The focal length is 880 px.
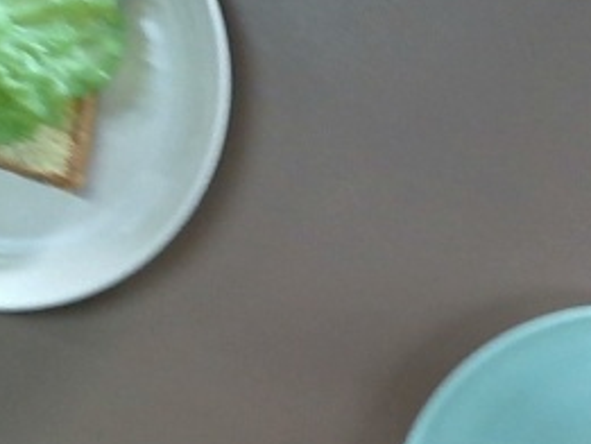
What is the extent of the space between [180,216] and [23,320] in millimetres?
98

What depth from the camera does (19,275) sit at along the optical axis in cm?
40.8

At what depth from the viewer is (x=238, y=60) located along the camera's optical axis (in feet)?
1.319

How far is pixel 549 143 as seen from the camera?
0.387 m

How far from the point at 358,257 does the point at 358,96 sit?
0.236 feet

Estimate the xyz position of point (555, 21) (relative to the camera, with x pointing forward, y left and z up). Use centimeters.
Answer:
(38.3, -11.5, 8.9)

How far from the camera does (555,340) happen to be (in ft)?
1.234

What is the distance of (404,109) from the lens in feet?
1.294

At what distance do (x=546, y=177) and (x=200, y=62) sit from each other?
0.160 metres

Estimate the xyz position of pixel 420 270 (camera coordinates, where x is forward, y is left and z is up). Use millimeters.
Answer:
(398, -57, -22)

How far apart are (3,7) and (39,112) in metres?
0.041

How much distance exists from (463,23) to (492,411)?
6.85 inches

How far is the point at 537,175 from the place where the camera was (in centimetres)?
38.9

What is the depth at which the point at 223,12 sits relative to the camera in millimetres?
401

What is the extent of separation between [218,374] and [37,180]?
116 mm

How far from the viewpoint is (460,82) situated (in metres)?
0.390

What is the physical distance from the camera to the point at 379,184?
39.8 cm

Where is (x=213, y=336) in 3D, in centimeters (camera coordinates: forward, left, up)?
(41.2, 3.6, -5.3)
